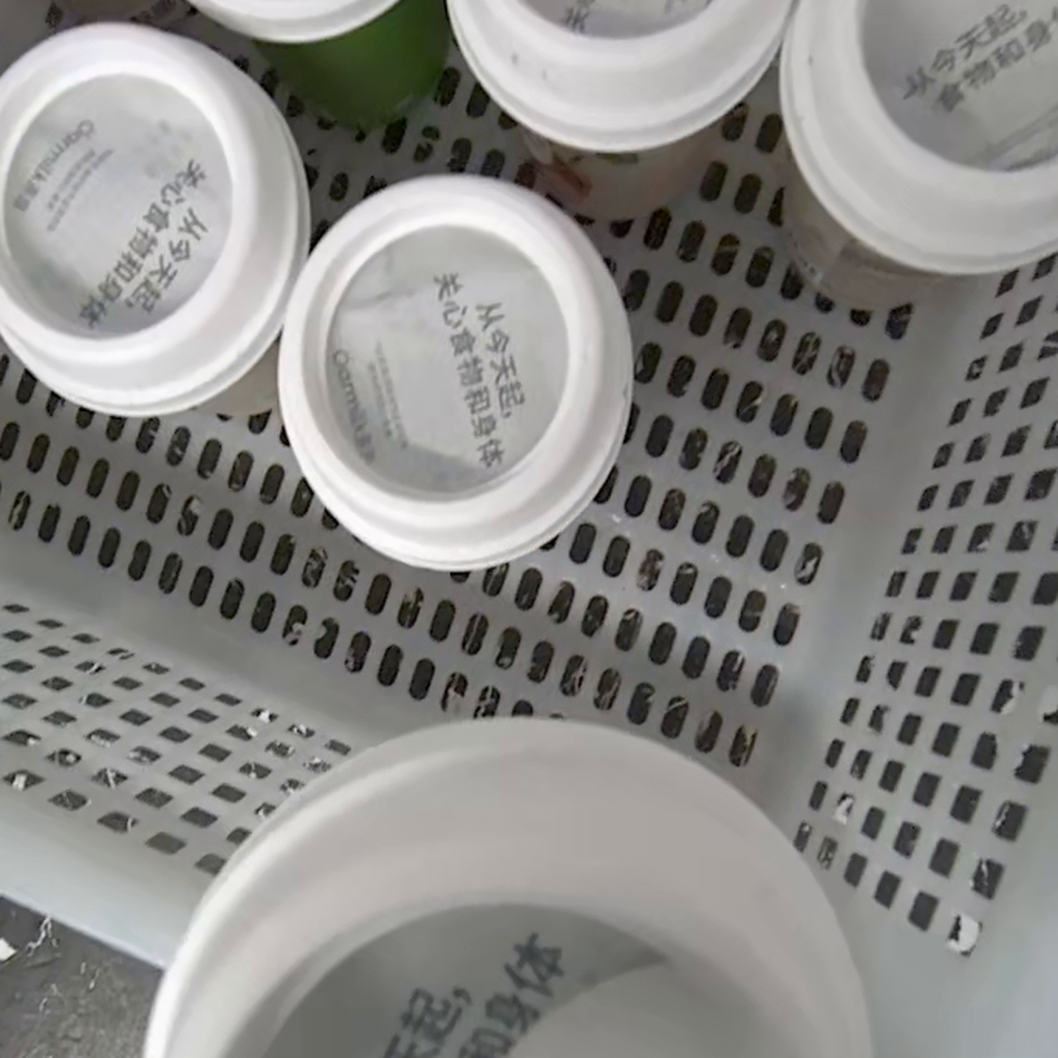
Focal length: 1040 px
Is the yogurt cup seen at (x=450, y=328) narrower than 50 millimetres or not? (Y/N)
N.
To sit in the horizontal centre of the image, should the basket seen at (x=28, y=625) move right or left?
Right.
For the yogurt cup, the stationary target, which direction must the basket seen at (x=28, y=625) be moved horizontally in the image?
Right.
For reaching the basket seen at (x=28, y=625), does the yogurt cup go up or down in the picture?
Down.
